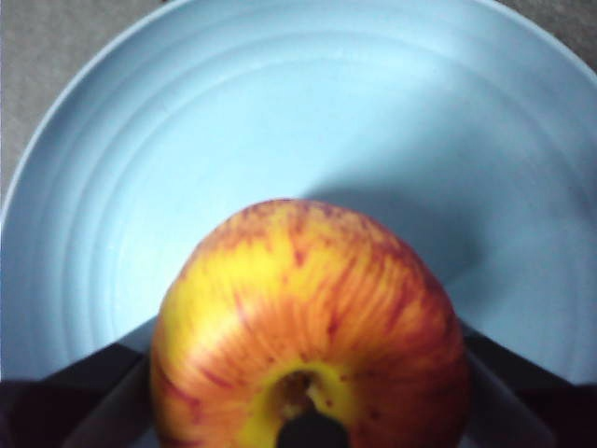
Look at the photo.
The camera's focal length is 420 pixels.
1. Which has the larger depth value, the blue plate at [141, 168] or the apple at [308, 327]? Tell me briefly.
That's the blue plate.
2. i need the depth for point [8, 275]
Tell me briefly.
Around 13.4 centimeters.
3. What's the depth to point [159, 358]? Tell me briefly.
Point [159, 358] sits about 9.0 centimeters away.
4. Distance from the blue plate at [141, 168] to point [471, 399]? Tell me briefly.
I get 12.2 centimeters.
